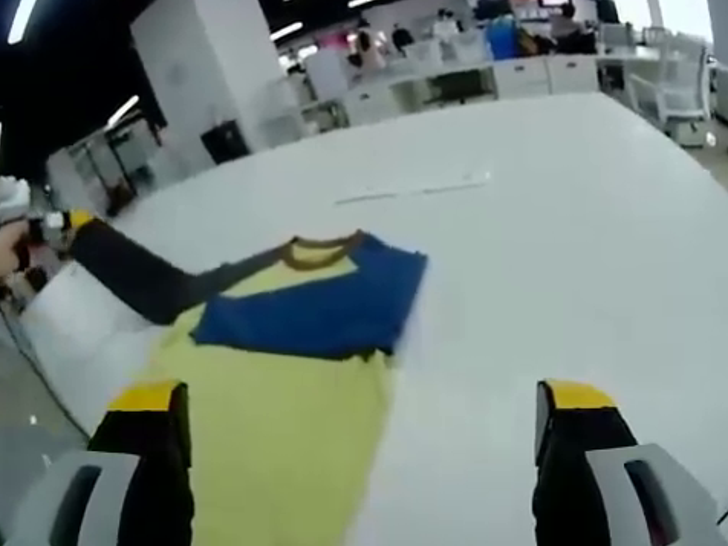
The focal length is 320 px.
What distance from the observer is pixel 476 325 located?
29.5 cm

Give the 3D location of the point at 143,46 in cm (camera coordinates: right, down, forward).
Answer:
(-241.1, -237.5, 224.1)

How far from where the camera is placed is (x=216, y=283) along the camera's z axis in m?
0.511

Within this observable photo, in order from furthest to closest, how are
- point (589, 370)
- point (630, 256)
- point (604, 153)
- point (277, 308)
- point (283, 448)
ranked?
1. point (604, 153)
2. point (277, 308)
3. point (630, 256)
4. point (283, 448)
5. point (589, 370)

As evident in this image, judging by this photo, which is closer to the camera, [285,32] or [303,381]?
[303,381]

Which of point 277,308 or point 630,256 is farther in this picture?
point 277,308

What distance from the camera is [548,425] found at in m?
0.080

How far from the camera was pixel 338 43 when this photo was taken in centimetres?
454.1

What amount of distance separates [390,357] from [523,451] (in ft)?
0.495

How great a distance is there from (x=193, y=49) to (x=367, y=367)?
3302 millimetres

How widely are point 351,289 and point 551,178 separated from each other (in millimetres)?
365

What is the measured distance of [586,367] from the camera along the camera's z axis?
8.45 inches

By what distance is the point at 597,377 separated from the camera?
20.4 centimetres

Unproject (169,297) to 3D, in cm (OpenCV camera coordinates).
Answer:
(-33.8, 4.9, 49.3)

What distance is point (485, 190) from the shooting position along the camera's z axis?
0.480m

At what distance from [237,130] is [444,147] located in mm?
2579

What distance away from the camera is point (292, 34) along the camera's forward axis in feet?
18.381

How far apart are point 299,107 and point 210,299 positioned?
8.251ft

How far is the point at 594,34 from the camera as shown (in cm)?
141.7

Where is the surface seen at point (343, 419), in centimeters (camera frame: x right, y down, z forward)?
(-1.7, 12.6, 25.8)

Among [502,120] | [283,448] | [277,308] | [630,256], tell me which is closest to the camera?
[283,448]

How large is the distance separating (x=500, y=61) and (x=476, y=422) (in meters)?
2.319
